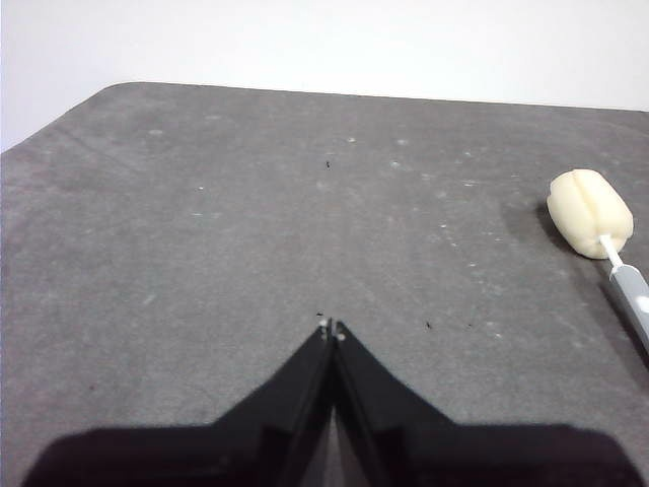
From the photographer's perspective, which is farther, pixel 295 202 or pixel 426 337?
pixel 295 202

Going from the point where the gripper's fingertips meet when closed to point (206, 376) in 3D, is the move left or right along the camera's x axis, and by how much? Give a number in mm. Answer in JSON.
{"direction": "left", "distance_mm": 71}

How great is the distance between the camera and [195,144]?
0.54 metres

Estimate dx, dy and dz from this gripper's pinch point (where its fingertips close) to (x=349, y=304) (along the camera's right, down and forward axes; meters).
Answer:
(0.012, 0.015, 0.186)

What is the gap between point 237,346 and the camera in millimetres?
282

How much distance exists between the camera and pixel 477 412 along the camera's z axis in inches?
9.90

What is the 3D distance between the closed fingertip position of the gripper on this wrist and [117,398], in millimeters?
172

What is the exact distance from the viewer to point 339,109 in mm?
676

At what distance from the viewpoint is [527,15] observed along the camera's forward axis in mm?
667

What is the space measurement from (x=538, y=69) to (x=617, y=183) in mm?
276

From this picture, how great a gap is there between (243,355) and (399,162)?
32.4 cm

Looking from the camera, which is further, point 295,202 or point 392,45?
point 392,45

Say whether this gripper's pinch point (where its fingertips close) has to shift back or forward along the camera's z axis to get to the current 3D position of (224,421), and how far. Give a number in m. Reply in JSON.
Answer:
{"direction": "back", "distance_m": 0.052}

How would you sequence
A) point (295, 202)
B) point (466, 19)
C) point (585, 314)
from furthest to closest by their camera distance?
1. point (466, 19)
2. point (295, 202)
3. point (585, 314)

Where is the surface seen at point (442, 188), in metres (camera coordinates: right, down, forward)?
(0.115, -0.058, 0.480)

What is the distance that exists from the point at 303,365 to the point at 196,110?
1.993ft

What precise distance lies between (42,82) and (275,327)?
0.68 metres

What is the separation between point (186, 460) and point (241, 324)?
0.823ft

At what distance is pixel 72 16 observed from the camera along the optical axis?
0.68m

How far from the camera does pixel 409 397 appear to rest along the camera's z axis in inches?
3.49

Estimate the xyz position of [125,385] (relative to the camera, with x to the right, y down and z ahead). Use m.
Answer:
(-0.114, 0.078, 0.255)

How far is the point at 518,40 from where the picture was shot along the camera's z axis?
2.245 ft

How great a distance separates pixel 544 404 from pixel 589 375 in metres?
0.04

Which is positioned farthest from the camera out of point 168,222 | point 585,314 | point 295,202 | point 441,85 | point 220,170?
point 441,85

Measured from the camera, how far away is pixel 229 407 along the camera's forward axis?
24.7 cm

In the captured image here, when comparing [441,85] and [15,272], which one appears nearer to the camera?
[15,272]

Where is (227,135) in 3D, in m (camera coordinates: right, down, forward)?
(-0.129, -0.135, 0.571)
